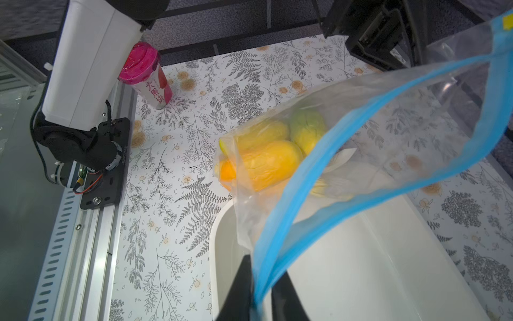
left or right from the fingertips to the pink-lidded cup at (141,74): Left.
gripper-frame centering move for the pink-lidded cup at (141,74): Left by 23.5cm, up by 7.4cm.
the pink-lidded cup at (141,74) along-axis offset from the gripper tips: 32.3cm.
